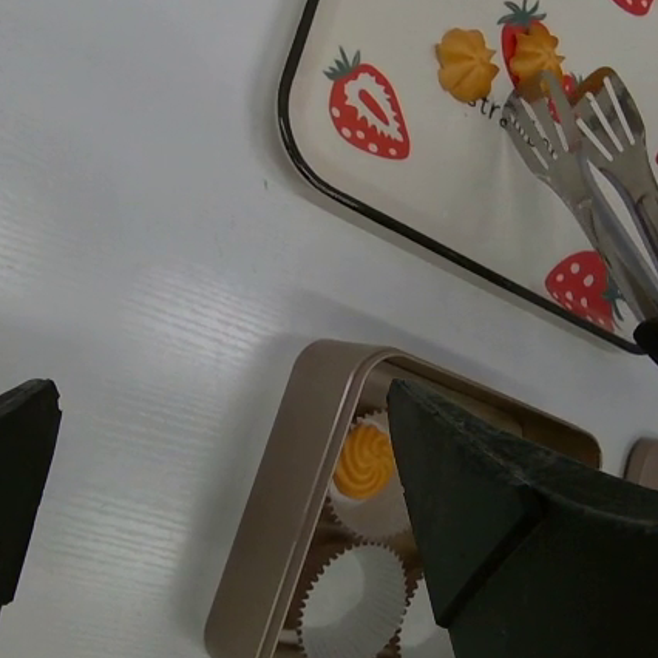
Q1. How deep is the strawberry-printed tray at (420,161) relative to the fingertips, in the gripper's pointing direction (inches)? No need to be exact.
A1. Roughly 8in.

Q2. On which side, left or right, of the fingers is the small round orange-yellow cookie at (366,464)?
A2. The small round orange-yellow cookie at (366,464)? right.

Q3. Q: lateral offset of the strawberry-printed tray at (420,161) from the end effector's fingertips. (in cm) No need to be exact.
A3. Roughly 11cm right for the strawberry-printed tray at (420,161).

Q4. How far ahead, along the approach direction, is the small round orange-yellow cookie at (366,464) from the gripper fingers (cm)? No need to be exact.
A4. 7cm along the approach axis.

